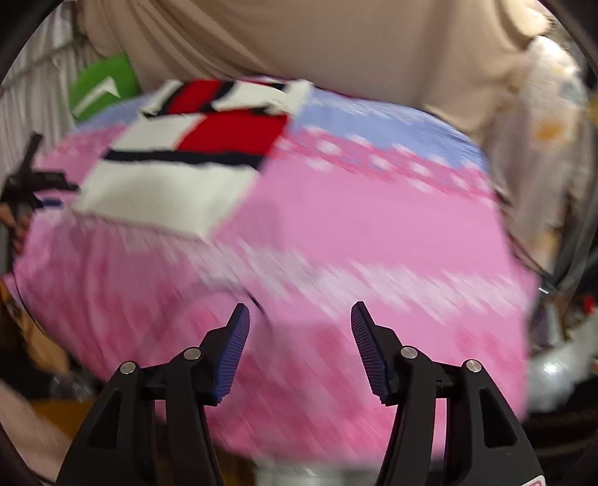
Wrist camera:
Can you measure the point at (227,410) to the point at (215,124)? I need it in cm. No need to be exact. They're about 53 centimeters apart.
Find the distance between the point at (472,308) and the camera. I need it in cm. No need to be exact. The point at (472,308) sits about 25 centimeters away.
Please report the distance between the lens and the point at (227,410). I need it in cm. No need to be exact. Estimated at 20 centimeters.
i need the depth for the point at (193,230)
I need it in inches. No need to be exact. The point at (193,230) sits about 12 inches away.
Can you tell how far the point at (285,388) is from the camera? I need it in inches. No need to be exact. Depth: 9 inches.
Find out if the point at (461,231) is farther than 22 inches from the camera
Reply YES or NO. NO
